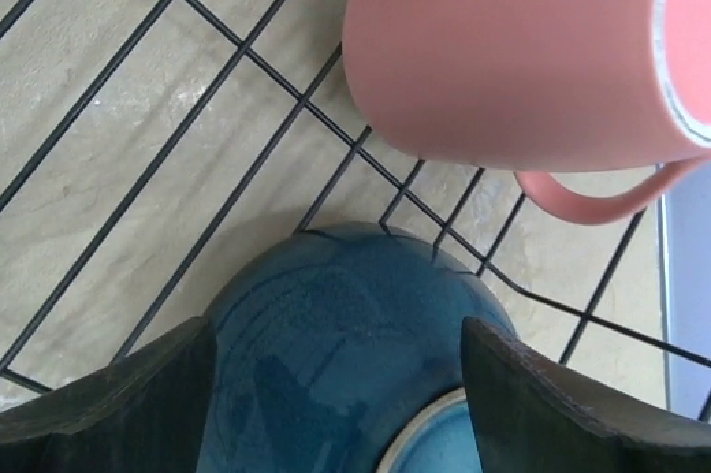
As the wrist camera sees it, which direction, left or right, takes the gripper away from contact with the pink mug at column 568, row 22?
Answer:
left
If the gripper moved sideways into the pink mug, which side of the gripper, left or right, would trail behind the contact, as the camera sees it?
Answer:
left
